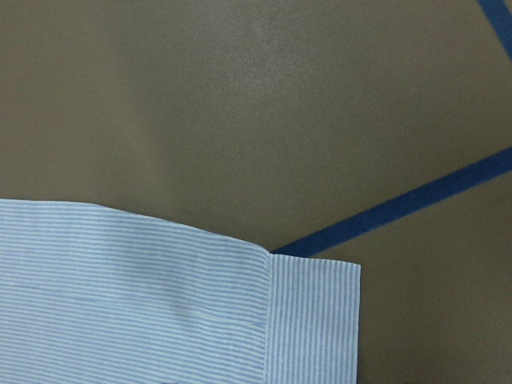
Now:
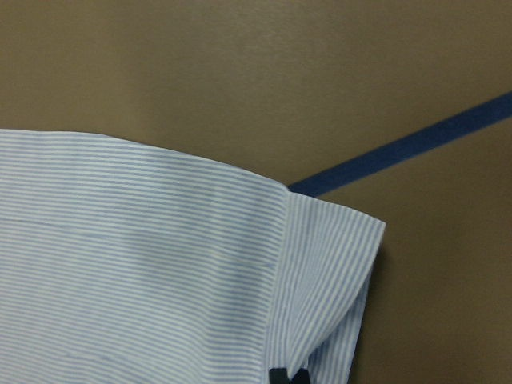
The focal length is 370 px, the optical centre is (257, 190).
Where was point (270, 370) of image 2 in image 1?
out of view
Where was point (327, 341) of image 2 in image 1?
out of view
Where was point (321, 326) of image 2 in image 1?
out of view
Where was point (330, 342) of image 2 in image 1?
out of view
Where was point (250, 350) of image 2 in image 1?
out of view
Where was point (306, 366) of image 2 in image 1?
out of view
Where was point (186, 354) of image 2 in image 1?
out of view
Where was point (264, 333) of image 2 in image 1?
out of view
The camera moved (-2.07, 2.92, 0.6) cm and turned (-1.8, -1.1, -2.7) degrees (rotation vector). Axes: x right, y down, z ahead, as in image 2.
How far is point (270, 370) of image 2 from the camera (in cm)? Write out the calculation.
Match in image 1: out of view, so can't triangulate
Depth ~ 16.9 cm
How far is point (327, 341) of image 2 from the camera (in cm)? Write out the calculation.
Match in image 1: out of view, so can't triangulate
Depth ~ 17.9 cm
